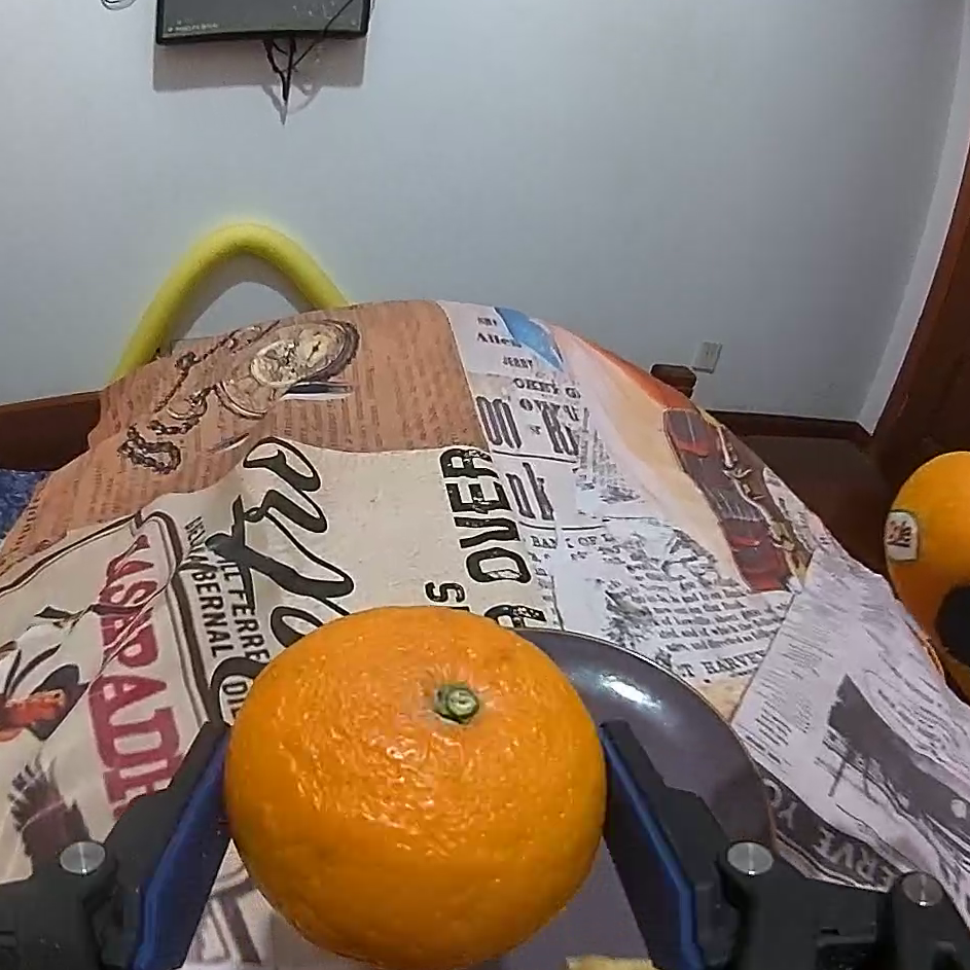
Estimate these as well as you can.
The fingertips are 0.12 m off the work surface.
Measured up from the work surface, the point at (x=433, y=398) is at 0.03 m.
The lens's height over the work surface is 0.23 m.
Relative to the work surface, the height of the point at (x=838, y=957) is 0.16 m.
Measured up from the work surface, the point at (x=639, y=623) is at 0.00 m.
